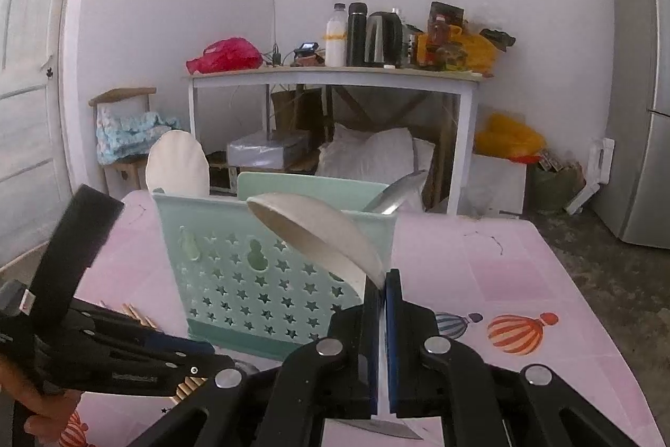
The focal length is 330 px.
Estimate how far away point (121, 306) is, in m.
0.263
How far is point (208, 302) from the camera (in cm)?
23.3
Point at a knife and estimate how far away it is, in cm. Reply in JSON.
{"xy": [383, 428], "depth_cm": 19.3}
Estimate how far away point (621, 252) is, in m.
1.371
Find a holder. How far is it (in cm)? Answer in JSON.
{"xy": [256, 272], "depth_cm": 21.3}
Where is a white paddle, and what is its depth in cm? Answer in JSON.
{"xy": [177, 166], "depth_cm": 23.3}
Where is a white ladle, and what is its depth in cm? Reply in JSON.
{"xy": [320, 240], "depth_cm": 11.2}
